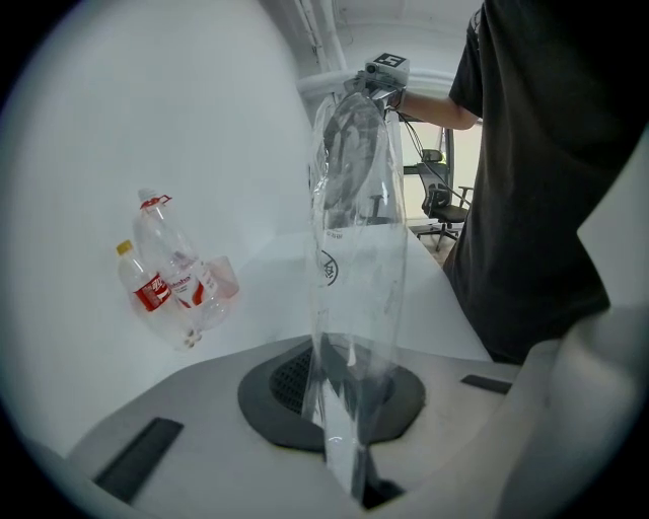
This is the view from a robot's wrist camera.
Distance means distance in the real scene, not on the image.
- the point at (258, 237) to the point at (234, 347) straight line: 443 mm
- viewer distance to the point at (221, 328): 284 mm
- measured depth of the point at (214, 316): 292 mm
- 3D dist the point at (439, 256) to the point at (221, 328): 2136 mm
- the point at (461, 214) z-depth: 1453 mm
- the point at (419, 178) depth value: 2153 mm
- the point at (234, 347) z-depth: 243 mm
